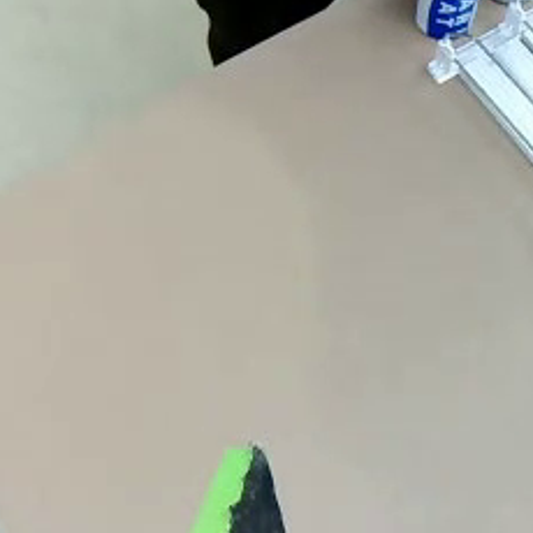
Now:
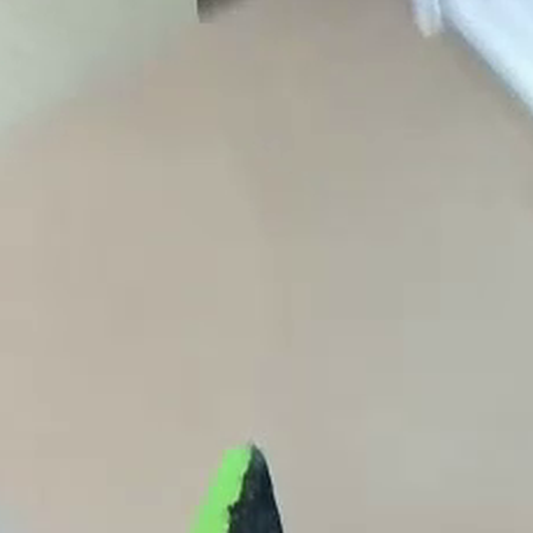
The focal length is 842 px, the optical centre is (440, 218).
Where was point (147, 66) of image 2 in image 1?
[161, 105]
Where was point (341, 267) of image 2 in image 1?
[348, 313]
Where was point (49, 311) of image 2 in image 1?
[53, 342]
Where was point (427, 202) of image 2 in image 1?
[434, 253]
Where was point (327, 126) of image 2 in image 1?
[338, 174]
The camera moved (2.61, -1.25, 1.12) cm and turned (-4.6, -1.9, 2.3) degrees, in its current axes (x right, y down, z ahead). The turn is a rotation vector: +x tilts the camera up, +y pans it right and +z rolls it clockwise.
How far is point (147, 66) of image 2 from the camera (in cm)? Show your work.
Match in image 1: (161, 105)
Lens distortion: too large to triangulate
Estimated depth: about 62.7 cm
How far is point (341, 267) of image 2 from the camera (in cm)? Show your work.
Match in image 1: (348, 313)
Lens distortion: small
Corrected for the turn = (348, 313) rotated by (4.6, 1.9, -2.3) degrees = (379, 248)
Parallax in x = 379 - 341 = 38 px
Pixels from centre = 379 - 440 = -61 px
Depth = (focal length * move right - pixels from centre * move ahead) / parallax = (842 * 2.61 - (-61) * 1.12) / 38 = (2197.62 - (-68.32)) / 38 = 2265.94 / 38 = 59.6 cm
